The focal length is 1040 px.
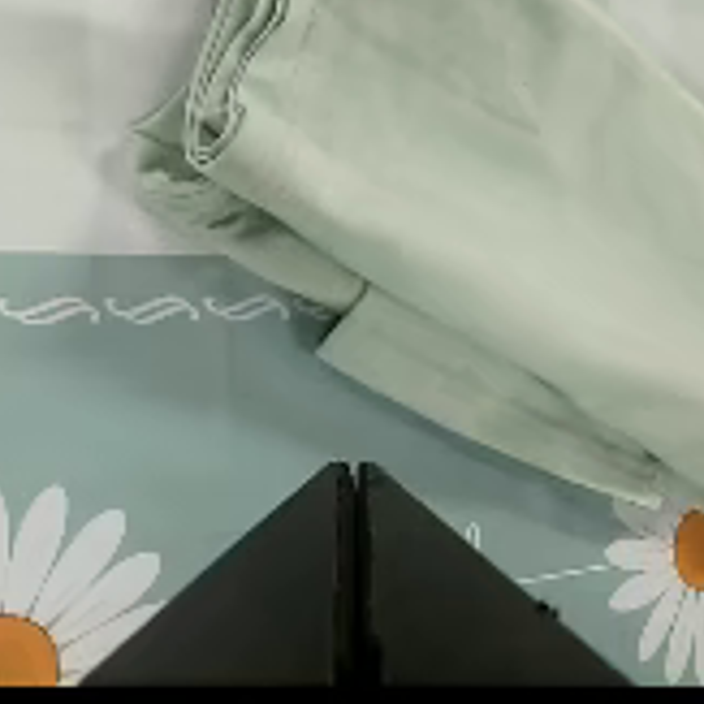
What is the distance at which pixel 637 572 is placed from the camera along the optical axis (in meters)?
0.453

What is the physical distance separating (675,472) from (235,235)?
0.233m

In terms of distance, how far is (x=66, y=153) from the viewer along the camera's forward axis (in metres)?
0.338

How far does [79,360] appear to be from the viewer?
1.108ft

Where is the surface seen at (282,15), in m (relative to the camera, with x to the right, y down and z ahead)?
(-0.025, -0.122, 0.375)

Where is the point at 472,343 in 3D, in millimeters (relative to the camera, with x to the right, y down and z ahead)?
(48, -3, 415)

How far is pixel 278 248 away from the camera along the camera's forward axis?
374 millimetres

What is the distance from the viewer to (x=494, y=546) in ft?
1.364

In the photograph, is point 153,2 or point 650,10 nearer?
point 153,2

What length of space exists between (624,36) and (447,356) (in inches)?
6.69

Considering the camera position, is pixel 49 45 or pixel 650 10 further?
pixel 650 10

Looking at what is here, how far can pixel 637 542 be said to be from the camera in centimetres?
45.4

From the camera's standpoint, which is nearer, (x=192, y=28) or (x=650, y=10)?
(x=192, y=28)

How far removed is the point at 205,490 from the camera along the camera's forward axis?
1.169 feet

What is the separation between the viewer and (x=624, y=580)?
44.9cm

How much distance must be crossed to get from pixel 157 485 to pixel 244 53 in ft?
0.506

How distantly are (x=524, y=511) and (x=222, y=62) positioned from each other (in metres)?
0.212

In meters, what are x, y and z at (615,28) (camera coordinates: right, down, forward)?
(0.117, -0.144, 0.456)

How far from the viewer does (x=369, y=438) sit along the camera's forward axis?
0.390 metres

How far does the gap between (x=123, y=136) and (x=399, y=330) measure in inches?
4.93

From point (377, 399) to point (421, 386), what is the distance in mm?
20
